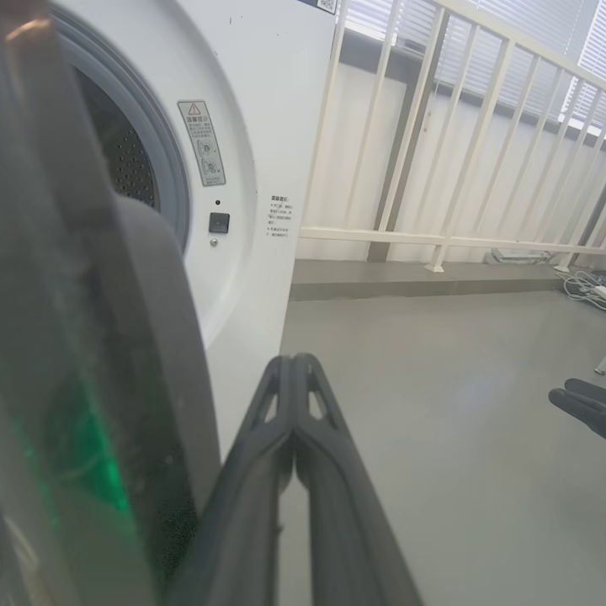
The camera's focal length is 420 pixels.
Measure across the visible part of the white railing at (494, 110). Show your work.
Actual span ≈ 76.3 cm
Edge pixels: (461, 247), (514, 31)
Span in pixels = √((514 - 461)² + (247 - 31)²) = 222 px
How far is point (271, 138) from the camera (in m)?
0.432
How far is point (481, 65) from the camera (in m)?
1.361
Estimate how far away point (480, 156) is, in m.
1.542
